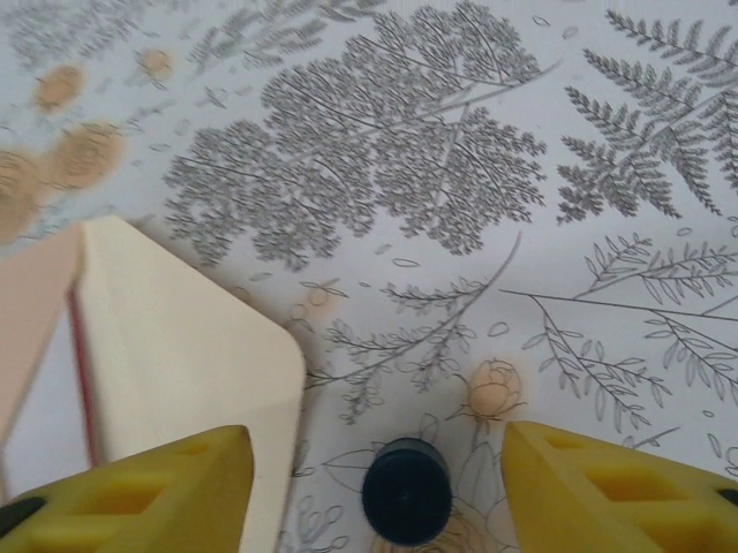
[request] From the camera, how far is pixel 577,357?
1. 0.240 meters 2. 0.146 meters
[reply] 2
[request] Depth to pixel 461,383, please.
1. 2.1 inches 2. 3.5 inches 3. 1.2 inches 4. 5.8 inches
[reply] 4
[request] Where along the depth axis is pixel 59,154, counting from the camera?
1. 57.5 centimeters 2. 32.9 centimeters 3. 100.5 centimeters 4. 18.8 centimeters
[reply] 4
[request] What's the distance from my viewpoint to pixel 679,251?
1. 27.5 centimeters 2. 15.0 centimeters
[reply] 2
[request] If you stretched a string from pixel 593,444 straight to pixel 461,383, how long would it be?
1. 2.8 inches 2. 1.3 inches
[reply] 1
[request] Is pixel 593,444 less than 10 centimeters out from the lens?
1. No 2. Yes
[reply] 2
